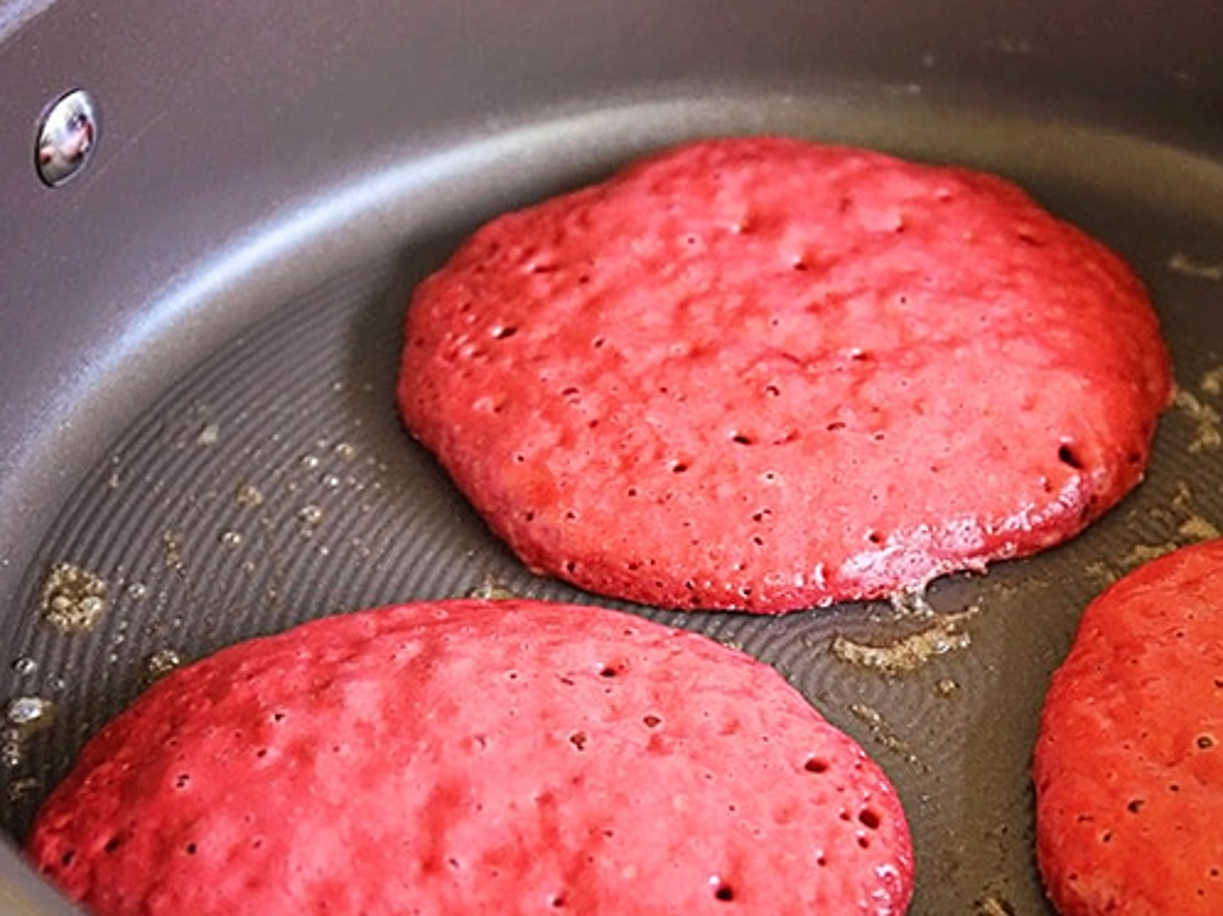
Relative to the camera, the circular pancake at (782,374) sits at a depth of 40.8 cm.
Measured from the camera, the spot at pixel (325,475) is 40.8 cm away.
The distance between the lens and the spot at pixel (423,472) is 40.9 cm.
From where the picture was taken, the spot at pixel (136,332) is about 42.1 cm away.
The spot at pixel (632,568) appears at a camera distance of 39.2 cm.
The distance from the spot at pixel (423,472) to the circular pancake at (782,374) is 5.1 cm.
